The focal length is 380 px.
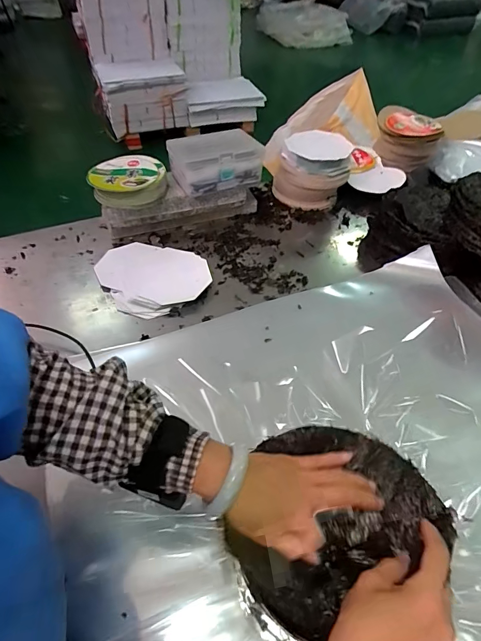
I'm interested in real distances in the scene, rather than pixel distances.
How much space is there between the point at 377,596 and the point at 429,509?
107 millimetres

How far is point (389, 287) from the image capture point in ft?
2.348

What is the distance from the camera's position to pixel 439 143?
94.5 centimetres

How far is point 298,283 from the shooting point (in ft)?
2.419

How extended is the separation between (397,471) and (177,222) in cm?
63.7

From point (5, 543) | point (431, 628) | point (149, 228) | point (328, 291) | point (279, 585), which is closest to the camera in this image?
point (5, 543)

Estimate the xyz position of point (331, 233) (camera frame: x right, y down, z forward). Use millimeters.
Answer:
(200, -190, 837)

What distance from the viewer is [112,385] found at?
13.52 inches

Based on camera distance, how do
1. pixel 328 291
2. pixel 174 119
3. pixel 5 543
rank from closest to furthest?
pixel 5 543 < pixel 328 291 < pixel 174 119

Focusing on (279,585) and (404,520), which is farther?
(404,520)

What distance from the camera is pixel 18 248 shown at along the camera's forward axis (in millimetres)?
773

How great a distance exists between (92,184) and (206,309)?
335 mm

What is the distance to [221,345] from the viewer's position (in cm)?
62.4

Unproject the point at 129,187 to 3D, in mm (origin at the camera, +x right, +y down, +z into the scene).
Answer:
(-212, -254, 731)

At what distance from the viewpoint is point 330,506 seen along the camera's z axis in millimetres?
366

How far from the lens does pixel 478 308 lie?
0.730m

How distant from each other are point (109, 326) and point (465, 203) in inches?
25.75

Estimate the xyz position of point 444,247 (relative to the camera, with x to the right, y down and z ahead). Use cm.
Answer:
(38.5, -13.7, 72.2)

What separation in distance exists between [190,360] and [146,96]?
2.026m

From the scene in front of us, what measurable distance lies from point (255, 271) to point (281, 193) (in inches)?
10.43

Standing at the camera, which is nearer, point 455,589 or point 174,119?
point 455,589

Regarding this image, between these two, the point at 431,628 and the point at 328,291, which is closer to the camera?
the point at 431,628

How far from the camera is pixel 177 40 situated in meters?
2.243
